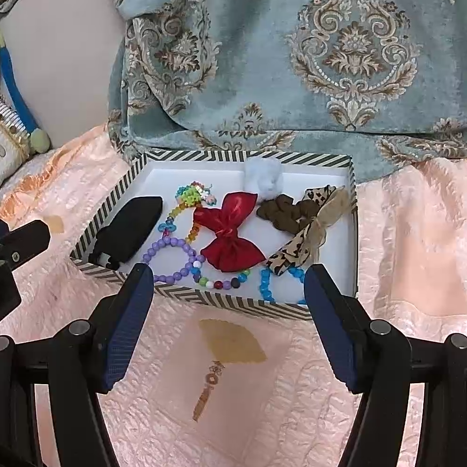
(1) From the camera's perspective, is 'to the left of the leopard-print bow seen at (x=309, y=234)' a wrong description of where the black hair clip is?
Solution: no
(2) Which way, left or right, should the robot turn its wrist to bring the black hair clip to the middle of the picture?
Solution: left
(3) If the red bow seen at (x=229, y=234) tows the leopard-print bow seen at (x=309, y=234) behind it, which way is the pair heading in the image, right or left?
Solution: left
